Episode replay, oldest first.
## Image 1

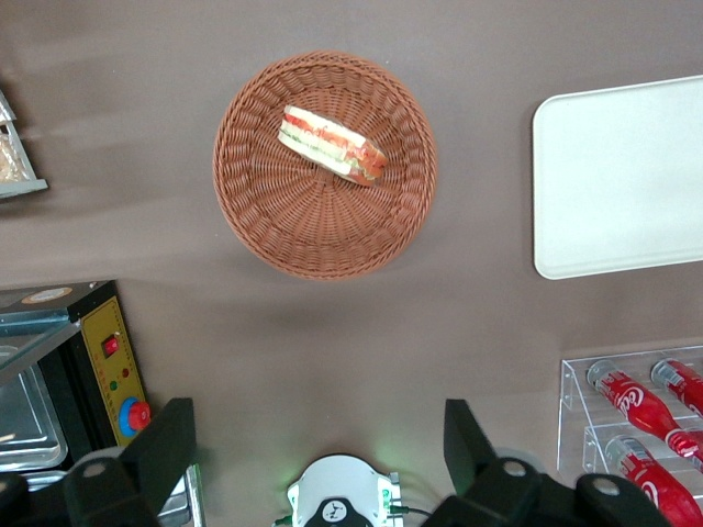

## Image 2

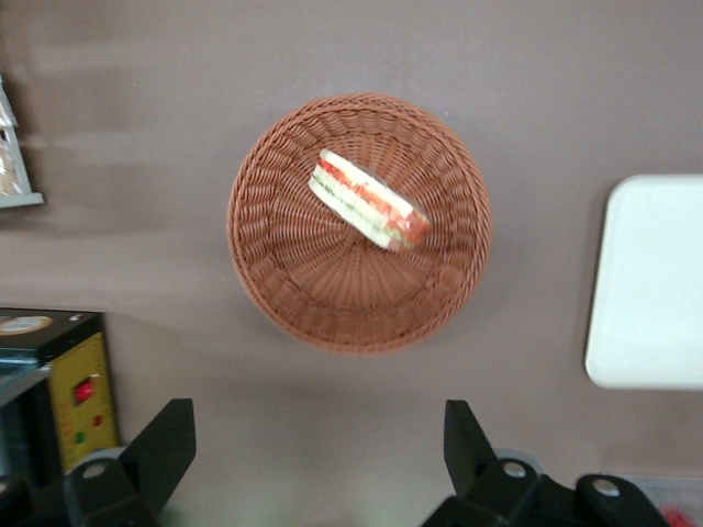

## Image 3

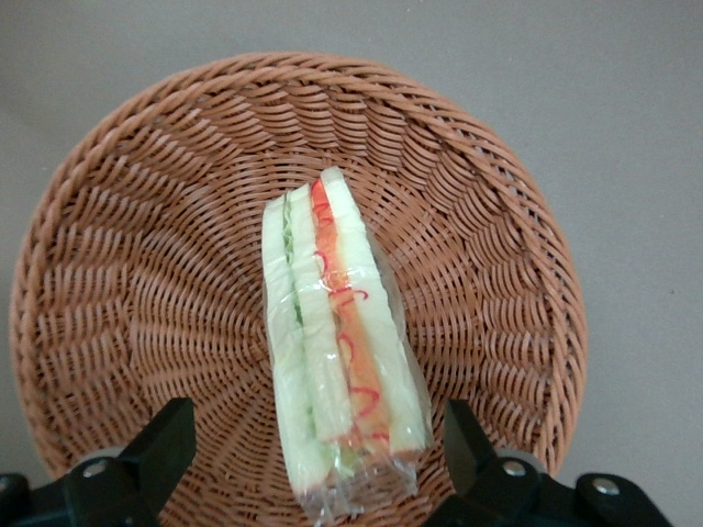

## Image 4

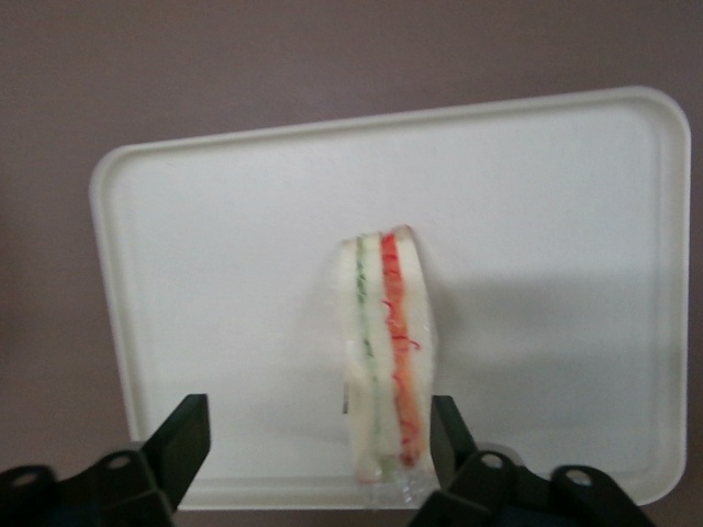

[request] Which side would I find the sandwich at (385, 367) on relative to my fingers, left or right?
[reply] right
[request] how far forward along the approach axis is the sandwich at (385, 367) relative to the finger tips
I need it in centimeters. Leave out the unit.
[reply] 11.3
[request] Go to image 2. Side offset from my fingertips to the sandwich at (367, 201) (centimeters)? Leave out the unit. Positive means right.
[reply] +2.6
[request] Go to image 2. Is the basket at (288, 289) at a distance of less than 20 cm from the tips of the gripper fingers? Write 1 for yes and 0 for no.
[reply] 0
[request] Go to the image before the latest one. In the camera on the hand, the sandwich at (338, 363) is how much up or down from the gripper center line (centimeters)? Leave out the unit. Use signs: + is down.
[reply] -2.3
